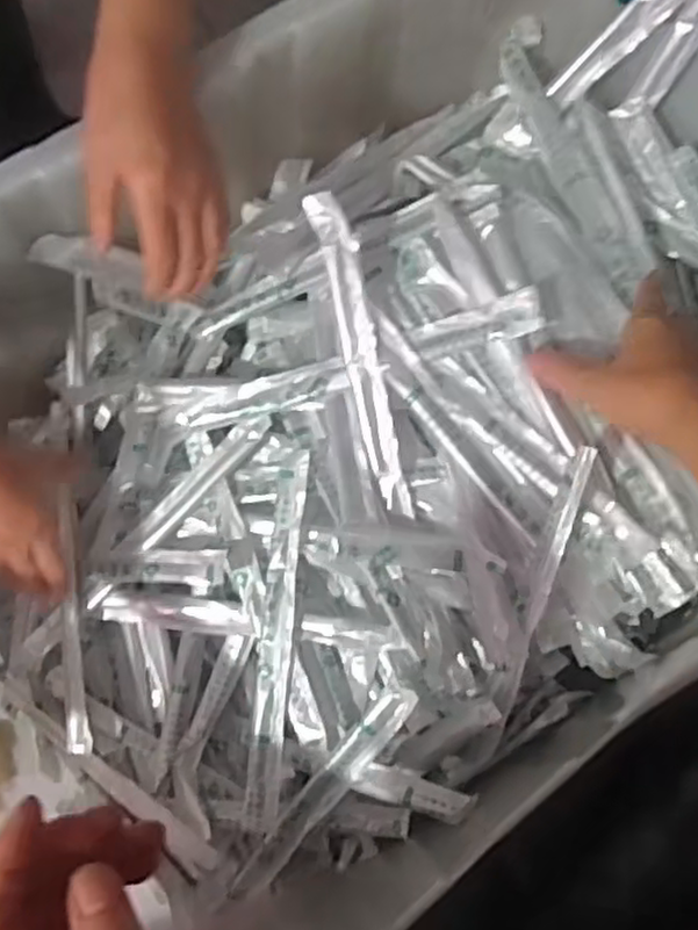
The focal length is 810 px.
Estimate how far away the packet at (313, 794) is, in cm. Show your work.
Edges: (410, 691), (237, 899)
Real size ~ 20.4 cm
Apparent size = sqrt((410 - 237)**2 + (899 - 691)**2) = 271 px
Distance = focal length * real size / apparent size = 810 * 20.4 / 271 = 61.0 cm
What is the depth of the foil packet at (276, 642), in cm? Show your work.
Edges: (294, 451), (259, 833)
Real size ~ 28.7 cm
Apparent size = sqrt((294 - 259)**2 + (833 - 451)**2) = 384 px
Distance = focal length * real size / apparent size = 810 * 28.7 / 384 = 60.5 cm
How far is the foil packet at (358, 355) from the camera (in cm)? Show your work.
Edges: (323, 190), (395, 517)
Real size ~ 24.0 cm
Apparent size = sqrt((395 - 323)**2 + (517 - 190)**2) = 335 px
Distance = focal length * real size / apparent size = 810 * 24.0 / 335 = 58.0 cm
